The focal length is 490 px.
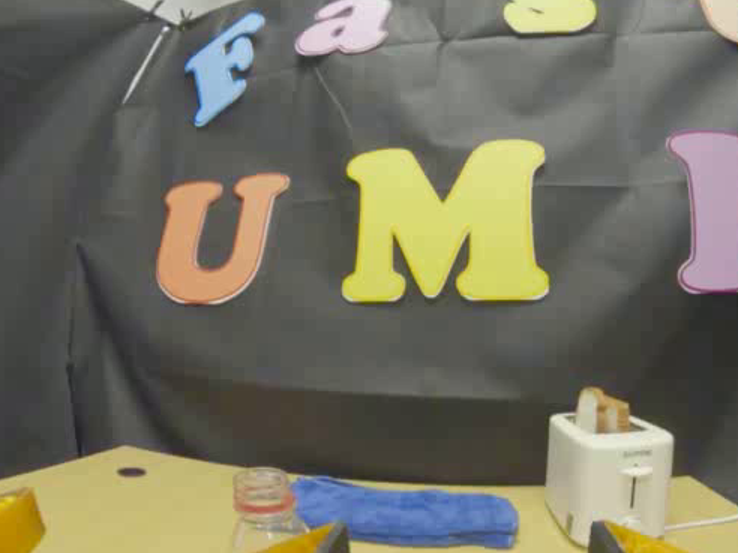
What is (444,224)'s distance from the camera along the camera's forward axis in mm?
839

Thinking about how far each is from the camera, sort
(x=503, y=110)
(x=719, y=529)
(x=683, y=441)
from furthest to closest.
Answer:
(x=503, y=110), (x=683, y=441), (x=719, y=529)

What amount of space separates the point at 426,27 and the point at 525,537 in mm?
1081

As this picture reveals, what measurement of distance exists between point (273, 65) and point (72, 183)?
654mm

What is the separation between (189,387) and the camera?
0.99 meters

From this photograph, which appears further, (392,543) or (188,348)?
(188,348)

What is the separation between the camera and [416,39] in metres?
0.94

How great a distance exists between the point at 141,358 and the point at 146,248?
0.30 meters

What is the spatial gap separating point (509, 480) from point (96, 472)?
2.582 ft

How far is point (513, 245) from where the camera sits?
0.78m

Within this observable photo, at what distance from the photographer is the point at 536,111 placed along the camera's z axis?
2.674 feet

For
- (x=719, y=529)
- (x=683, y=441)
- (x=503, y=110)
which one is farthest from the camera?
(x=503, y=110)

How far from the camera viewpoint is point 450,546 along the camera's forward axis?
522mm

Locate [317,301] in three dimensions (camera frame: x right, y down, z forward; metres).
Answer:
(-0.095, 0.050, 0.910)

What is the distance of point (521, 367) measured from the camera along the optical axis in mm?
747

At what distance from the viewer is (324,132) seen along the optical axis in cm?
98.3

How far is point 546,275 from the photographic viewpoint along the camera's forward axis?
75.7 cm

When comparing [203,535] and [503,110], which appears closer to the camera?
[203,535]

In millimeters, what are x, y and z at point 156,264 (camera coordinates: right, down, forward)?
(-509, -50, 1107)

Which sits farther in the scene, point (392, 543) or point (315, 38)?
point (315, 38)

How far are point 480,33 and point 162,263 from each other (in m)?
0.89

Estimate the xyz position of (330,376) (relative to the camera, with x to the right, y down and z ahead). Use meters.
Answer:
(-0.071, 0.200, 0.872)

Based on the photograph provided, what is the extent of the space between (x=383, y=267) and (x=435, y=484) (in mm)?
442
